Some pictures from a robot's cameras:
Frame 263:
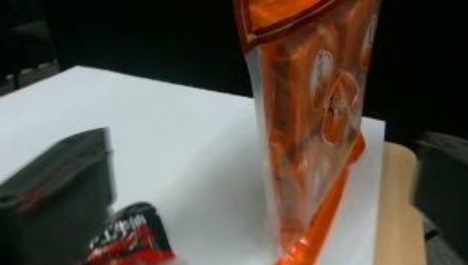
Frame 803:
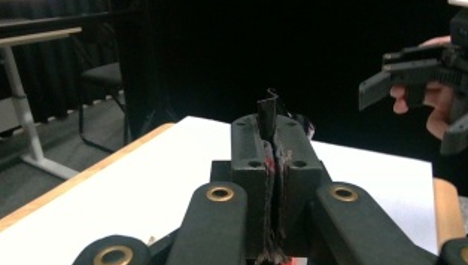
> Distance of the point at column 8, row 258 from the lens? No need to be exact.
0.37 m
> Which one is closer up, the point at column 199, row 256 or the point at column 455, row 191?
the point at column 199, row 256
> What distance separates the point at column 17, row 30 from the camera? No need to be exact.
1.06 m
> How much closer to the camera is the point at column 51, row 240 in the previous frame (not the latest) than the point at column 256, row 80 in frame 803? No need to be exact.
1.25 m
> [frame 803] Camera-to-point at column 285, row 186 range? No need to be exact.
0.08 m
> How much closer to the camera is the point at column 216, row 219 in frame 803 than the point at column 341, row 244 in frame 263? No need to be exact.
0.18 m
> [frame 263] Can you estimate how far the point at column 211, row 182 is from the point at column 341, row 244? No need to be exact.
0.12 m
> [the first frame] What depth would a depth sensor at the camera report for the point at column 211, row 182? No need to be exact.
0.30 m
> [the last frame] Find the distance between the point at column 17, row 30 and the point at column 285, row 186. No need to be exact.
1.27 m
